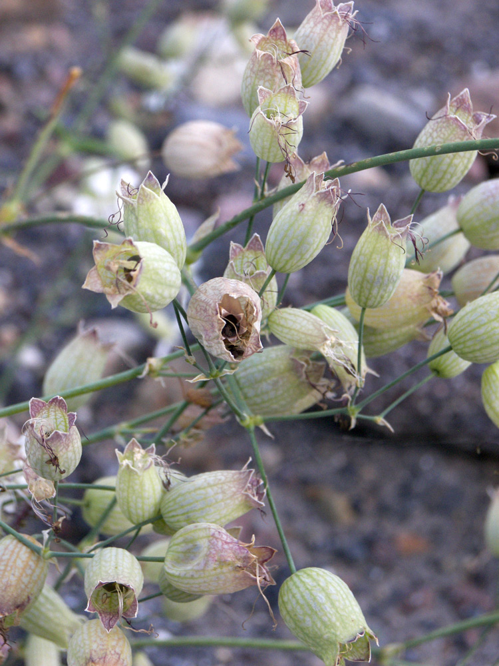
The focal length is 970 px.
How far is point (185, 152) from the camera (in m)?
0.217
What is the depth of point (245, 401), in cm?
16.4
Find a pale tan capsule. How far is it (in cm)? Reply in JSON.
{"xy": [406, 303], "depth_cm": 16.0}
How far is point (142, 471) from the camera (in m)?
0.146
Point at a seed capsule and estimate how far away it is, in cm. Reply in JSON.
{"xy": [215, 561], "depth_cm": 14.2}
